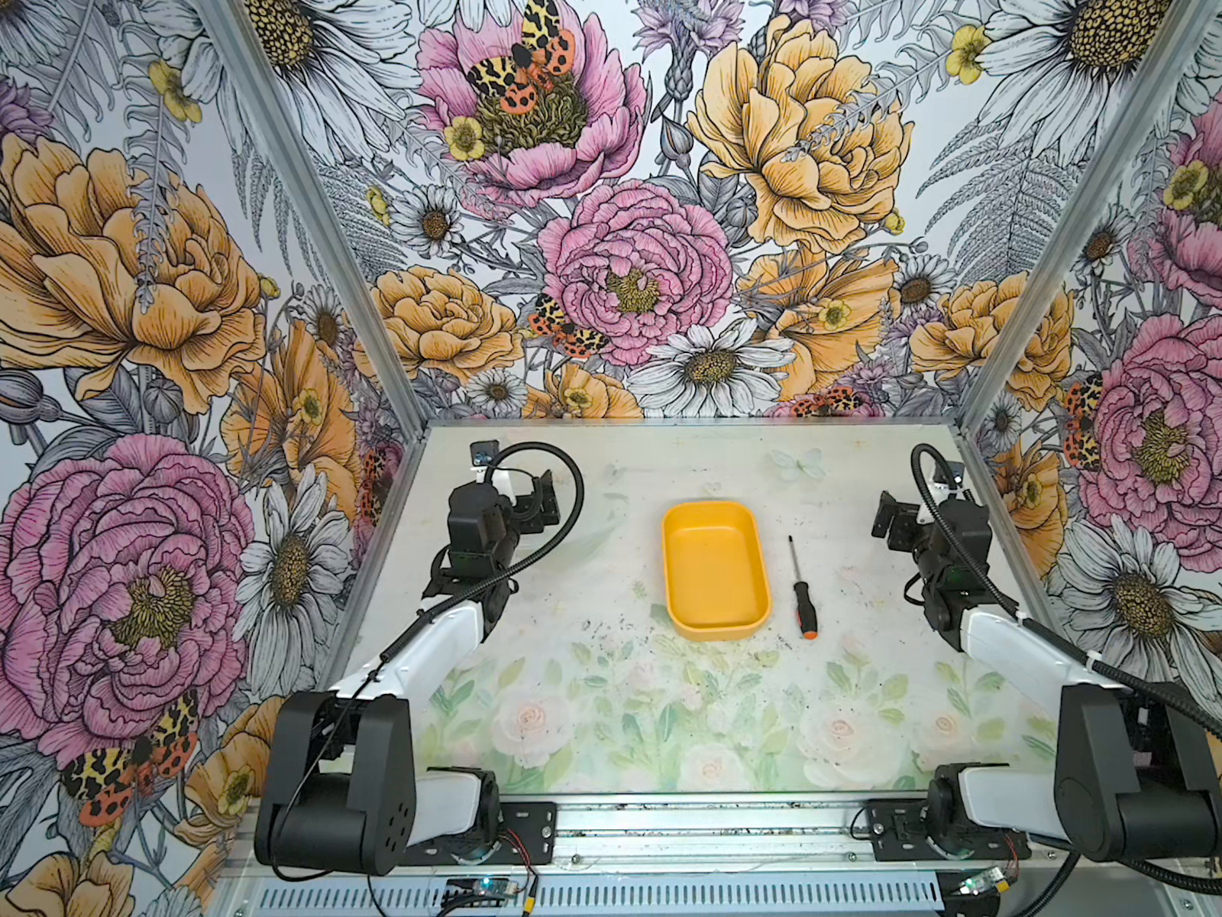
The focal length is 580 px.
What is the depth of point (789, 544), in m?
1.046
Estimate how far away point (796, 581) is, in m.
0.987
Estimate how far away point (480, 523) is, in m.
0.650
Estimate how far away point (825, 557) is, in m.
1.034
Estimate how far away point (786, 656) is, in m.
0.915
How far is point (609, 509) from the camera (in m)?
1.100
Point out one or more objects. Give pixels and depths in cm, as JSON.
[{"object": "black orange-tipped screwdriver", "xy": [808, 622], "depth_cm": 92.4}, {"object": "yellow plastic bin", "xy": [717, 586], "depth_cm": 97.8}]
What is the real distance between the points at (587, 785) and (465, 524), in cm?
41.4
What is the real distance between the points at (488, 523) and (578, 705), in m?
0.355
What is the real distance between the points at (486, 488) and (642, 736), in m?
0.428
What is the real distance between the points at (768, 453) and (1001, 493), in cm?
47.9
